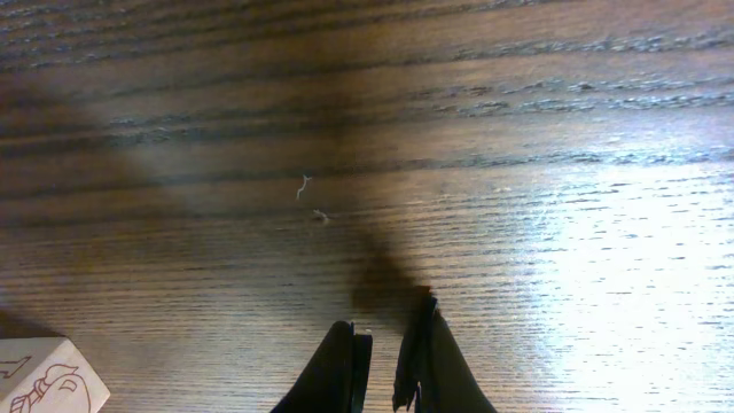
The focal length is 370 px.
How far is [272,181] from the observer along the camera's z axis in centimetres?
8.3

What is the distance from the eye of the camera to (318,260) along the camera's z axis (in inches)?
3.61

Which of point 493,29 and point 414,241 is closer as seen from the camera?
point 493,29

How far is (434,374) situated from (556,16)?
0.063 meters

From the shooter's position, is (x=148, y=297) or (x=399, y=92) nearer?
(x=399, y=92)

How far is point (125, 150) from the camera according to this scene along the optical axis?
3.30 inches

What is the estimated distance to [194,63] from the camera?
7.2 cm

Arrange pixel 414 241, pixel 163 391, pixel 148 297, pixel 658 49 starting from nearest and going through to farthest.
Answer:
pixel 658 49 < pixel 414 241 < pixel 148 297 < pixel 163 391

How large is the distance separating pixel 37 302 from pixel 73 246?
32 millimetres

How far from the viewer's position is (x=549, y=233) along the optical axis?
80 mm

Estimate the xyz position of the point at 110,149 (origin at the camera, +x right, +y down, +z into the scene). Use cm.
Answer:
(-5.8, -1.3, 8.4)

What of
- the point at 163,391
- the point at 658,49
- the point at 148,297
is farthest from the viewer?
the point at 163,391

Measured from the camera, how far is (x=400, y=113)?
0.236ft

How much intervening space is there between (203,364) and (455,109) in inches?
4.26

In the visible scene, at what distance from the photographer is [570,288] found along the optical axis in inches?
3.39

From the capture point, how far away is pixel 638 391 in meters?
0.099

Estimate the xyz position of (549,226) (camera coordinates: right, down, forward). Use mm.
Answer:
(40, 5, 79)

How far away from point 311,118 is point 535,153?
0.146 ft

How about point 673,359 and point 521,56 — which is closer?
point 521,56

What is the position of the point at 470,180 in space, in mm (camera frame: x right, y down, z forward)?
(22, -5, 77)

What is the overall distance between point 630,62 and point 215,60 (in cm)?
7.5

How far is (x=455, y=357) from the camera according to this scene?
0.227 ft

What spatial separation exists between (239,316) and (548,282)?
0.268 ft
